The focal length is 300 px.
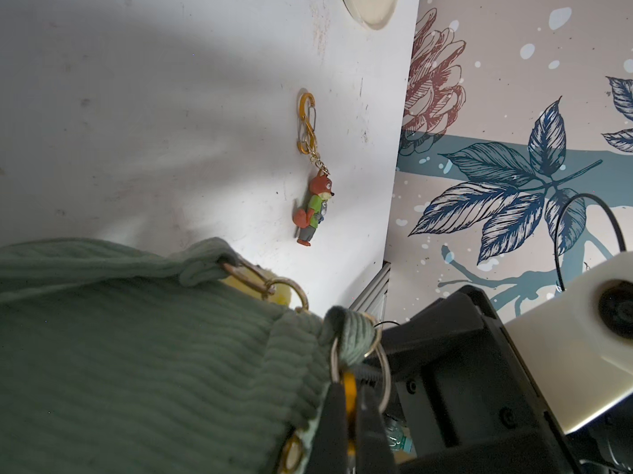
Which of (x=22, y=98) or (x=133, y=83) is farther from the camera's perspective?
(x=133, y=83)

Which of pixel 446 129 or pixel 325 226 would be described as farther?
pixel 446 129

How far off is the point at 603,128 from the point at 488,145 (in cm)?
18.6

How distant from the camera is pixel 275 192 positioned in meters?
0.279

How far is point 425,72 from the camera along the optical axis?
596 mm

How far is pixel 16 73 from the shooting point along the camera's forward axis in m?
0.127

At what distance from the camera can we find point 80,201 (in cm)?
15.4

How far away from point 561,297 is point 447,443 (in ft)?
0.270

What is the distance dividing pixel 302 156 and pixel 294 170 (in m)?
0.017

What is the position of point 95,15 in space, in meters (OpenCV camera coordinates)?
(-0.095, -0.091, 0.142)

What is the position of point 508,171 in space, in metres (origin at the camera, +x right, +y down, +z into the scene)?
(0.388, -0.124, 0.561)

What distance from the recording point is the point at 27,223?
140 mm

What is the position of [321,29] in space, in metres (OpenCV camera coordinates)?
(0.006, -0.185, 0.283)

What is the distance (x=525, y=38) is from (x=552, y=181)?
0.251 meters

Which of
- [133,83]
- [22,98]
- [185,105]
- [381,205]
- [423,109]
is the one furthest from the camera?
[423,109]

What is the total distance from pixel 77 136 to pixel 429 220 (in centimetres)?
64.2

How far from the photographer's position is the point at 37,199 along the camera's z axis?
14.1 centimetres

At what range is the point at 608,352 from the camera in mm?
99

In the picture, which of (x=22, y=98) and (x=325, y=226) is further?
(x=325, y=226)

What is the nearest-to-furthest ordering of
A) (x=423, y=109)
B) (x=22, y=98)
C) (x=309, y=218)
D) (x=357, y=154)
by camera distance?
(x=22, y=98) < (x=309, y=218) < (x=357, y=154) < (x=423, y=109)

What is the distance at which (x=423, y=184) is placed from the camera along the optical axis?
657 millimetres

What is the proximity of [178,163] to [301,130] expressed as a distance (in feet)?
0.441

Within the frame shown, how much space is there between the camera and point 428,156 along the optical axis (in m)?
0.637
